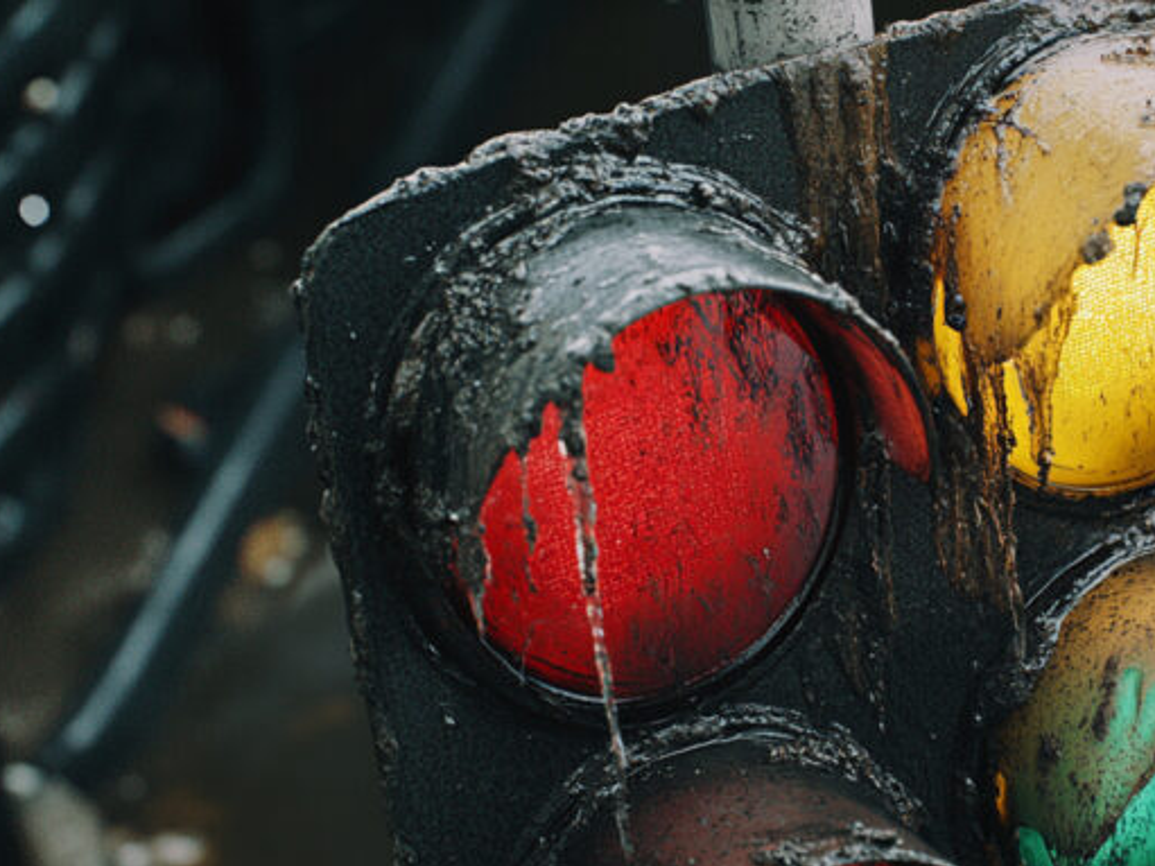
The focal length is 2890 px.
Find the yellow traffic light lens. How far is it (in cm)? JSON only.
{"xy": [1144, 256], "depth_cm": 134.0}
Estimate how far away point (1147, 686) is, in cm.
134.9
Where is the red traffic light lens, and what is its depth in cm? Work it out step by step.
Position in the image: (670, 500)
Edge pixels: (543, 677), (796, 324)
Apparent span = sqrt((796 - 543)**2 + (677 - 324)**2) = 434 px
Real span ~ 18.8 cm
Distance = focal length * real span / apparent span = 2890 * 18.8 / 434 = 125.2 cm
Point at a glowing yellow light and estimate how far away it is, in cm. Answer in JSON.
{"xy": [1153, 333], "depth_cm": 135.6}
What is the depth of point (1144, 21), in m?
1.33
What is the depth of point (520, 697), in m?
1.24
